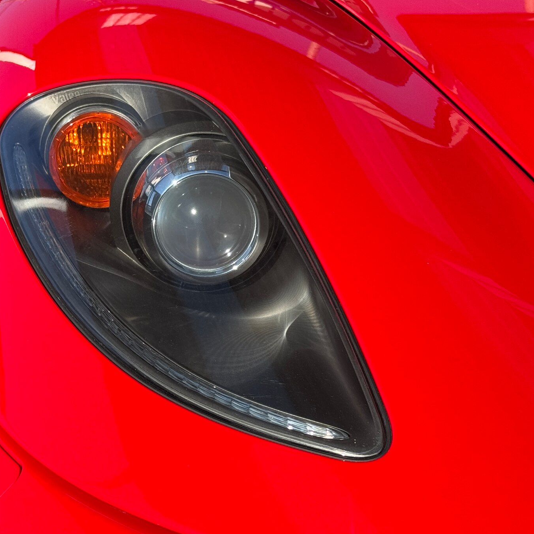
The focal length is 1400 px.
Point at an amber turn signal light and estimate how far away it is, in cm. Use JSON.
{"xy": [90, 156], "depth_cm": 133.1}
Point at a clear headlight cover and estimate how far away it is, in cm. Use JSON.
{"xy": [186, 262], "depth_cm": 128.4}
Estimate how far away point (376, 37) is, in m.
1.453
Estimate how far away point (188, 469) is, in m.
1.140
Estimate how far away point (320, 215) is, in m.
1.238
